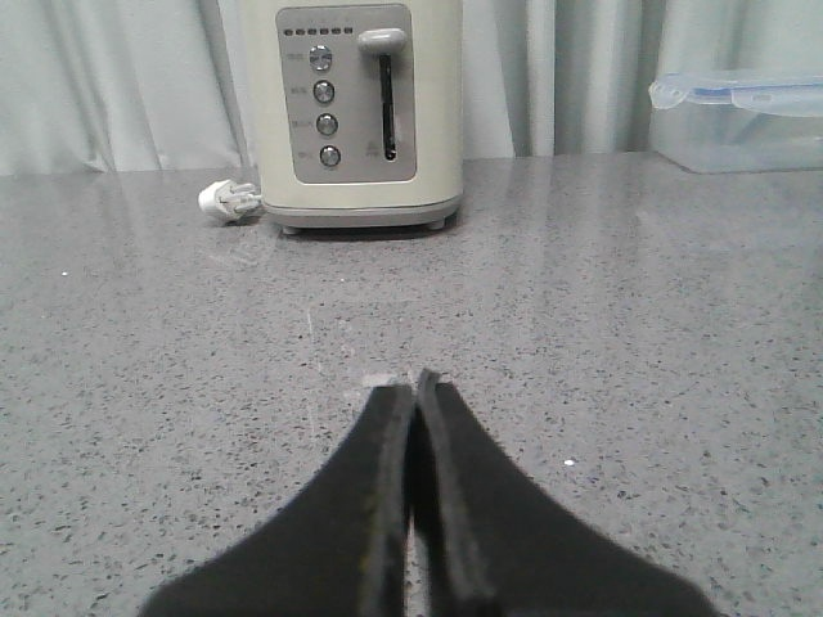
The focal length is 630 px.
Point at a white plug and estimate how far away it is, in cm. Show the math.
Pixel: (226, 199)
Opposite edges: (230, 180), (230, 221)
Apparent span = 221 - 180 = 41 px
Actual span ≈ 3.3 cm
Distance = focal length * actual span / apparent span = 630 * 3.3 / 41 = 50.7 cm
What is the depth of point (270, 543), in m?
0.067
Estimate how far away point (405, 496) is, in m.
0.096
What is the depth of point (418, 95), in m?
0.406
